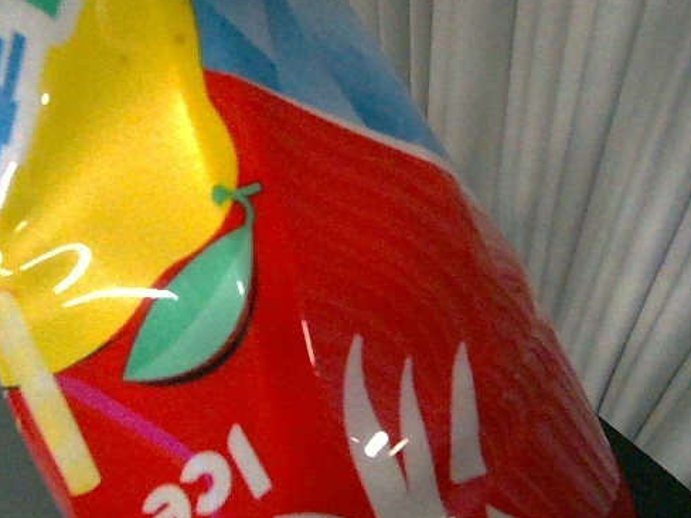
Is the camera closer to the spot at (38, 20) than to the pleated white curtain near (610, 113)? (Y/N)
Y
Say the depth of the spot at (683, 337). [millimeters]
That's 350 mm.
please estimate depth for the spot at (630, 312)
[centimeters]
Around 38.3 cm.
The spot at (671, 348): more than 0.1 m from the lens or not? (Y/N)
Y
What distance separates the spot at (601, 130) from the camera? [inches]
That's 14.1 in.
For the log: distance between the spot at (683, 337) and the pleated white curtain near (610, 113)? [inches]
Close to 5.7 in.
